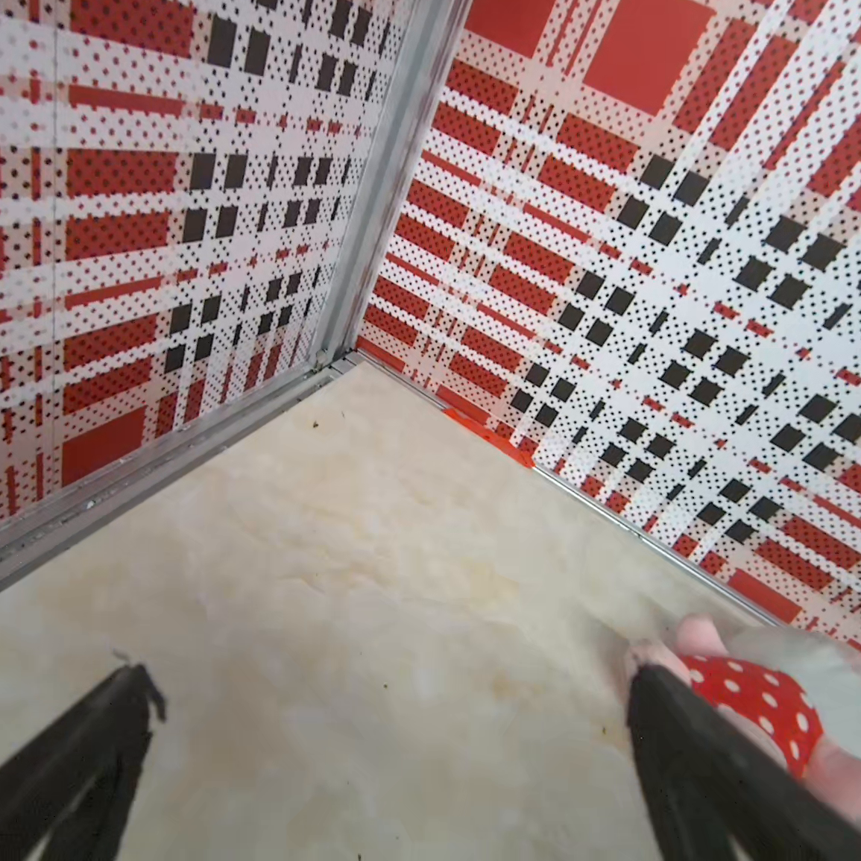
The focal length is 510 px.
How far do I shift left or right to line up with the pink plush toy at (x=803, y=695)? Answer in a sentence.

The lateral move that lines the hand up with the pink plush toy at (x=803, y=695) is 25.6 cm right.

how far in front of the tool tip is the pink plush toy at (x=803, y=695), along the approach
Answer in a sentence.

The forward offset of the pink plush toy at (x=803, y=695) from the gripper's fingertips along the gripper's axis is 13.7 cm.

